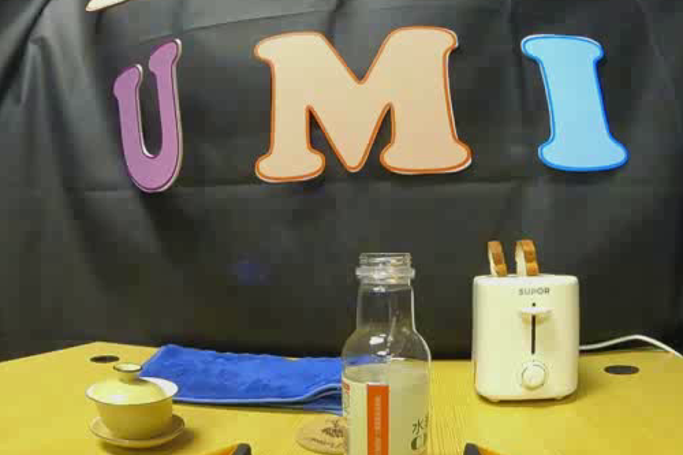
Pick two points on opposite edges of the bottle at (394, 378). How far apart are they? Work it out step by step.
Actual span ~ 5.9 cm
Endpoints: (342, 378), (429, 378)
Span in the image = 429 - 342 = 87 px
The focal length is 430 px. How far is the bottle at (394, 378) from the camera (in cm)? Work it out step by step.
Distance from the camera = focal length * actual span / span in the image = 430 * 5.9 / 87 = 29.2 cm
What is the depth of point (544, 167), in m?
0.692
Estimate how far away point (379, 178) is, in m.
0.731
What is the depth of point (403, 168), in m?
0.722
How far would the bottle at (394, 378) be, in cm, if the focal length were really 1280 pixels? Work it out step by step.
Distance from the camera = focal length * actual span / span in the image = 1280 * 5.9 / 87 = 86.8 cm
